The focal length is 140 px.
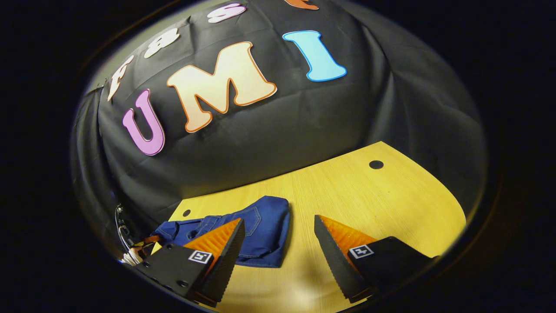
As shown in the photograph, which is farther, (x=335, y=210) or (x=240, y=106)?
(x=240, y=106)

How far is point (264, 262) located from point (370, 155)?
598 millimetres

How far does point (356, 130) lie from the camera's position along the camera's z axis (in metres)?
0.54

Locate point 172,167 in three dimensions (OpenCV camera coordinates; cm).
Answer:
(-52.5, 4.3, 56.2)

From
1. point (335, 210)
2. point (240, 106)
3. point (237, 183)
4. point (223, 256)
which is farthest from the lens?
point (237, 183)

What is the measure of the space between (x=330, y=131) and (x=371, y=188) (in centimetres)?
29.6

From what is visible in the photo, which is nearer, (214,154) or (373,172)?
(373,172)

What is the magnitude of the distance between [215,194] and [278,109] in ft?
1.82

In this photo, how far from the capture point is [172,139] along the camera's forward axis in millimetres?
497

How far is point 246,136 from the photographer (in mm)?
525

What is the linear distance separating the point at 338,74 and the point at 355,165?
1.406 feet

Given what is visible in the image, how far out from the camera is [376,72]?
43.1 centimetres

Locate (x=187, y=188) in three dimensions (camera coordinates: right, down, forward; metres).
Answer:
(-0.486, 0.177, 0.638)

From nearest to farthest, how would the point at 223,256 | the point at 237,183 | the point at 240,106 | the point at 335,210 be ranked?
the point at 223,256
the point at 335,210
the point at 240,106
the point at 237,183

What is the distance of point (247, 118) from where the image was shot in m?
0.49

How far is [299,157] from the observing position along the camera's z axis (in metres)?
0.58

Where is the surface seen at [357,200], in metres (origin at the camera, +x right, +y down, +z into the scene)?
(0.241, 0.137, 0.357)

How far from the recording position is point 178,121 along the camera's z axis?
1.516 feet

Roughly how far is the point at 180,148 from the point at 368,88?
904 millimetres

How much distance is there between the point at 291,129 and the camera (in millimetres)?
521

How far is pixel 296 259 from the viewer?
0.26 m

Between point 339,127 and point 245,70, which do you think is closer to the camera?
point 245,70

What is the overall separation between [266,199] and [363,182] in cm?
32.8
